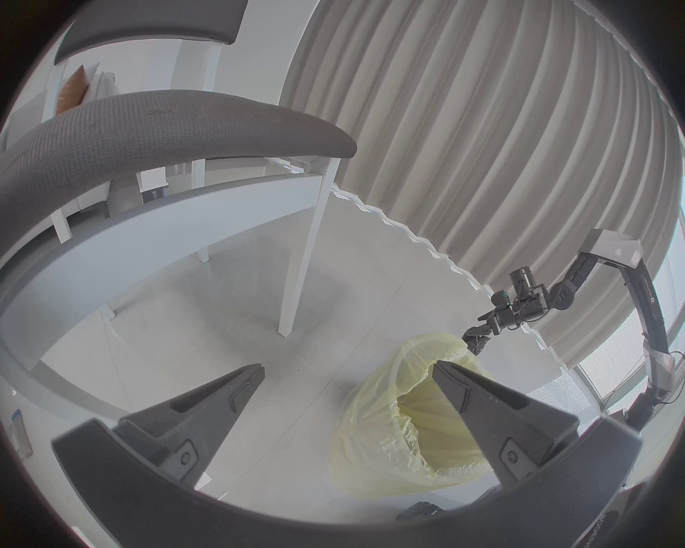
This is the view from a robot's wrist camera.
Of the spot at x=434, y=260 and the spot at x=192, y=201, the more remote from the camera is the spot at x=434, y=260.
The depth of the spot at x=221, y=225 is 11.8 cm.
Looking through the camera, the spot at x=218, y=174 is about 105.6 cm away.
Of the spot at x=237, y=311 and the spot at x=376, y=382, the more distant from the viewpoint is the spot at x=237, y=311.
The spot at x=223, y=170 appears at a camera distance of 112.6 cm.
